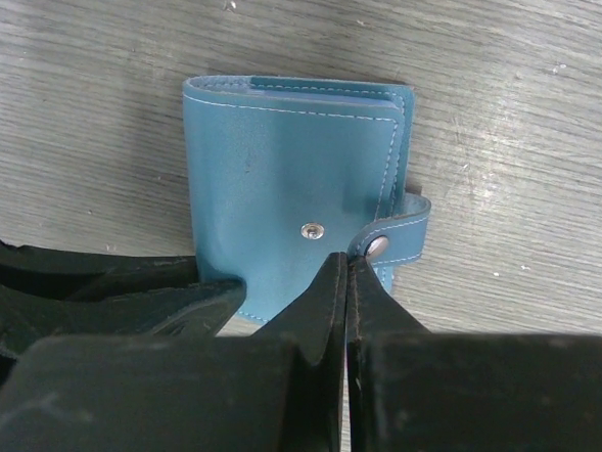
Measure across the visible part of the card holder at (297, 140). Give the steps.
True span ≈ 7.7 cm
Edge pixels: (191, 202), (404, 185)
Span in pixels = √((404 - 191)² + (202 - 185)²) = 214 px
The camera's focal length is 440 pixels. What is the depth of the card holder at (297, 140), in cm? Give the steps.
Depth = focal length × true span / span in pixels = 440 × 7.7 / 214 = 15.8 cm
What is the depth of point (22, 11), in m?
0.154
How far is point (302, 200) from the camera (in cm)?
15.7
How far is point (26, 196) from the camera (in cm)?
18.2
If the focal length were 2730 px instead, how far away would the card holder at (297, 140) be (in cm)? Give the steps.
Depth = focal length × true span / span in pixels = 2730 × 7.7 / 214 = 98.2 cm
